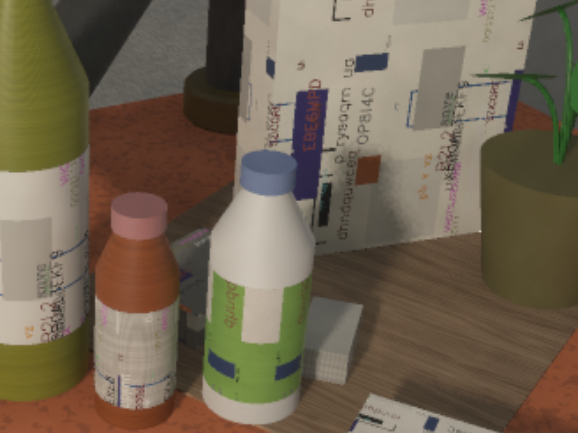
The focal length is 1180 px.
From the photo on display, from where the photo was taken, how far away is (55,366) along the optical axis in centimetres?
67.8

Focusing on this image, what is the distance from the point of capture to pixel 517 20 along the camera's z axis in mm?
830

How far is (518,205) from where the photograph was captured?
30.66 inches

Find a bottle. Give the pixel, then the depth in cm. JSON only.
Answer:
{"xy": [20, 161], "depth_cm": 60.7}

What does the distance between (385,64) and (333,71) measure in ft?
0.12

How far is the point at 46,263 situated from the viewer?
0.64m

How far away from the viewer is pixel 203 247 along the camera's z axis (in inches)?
31.67

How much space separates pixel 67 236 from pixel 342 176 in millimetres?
250

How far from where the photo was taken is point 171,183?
94.6 cm

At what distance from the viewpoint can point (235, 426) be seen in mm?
681

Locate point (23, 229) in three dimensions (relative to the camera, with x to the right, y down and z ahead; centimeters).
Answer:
(-14.3, 0.7, 62.7)

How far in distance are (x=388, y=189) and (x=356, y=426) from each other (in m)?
0.26

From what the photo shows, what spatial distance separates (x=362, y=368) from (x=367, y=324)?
5.1cm

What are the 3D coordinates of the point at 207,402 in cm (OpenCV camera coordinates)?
(-4.8, 10.9, 69.2)

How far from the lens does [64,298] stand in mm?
661
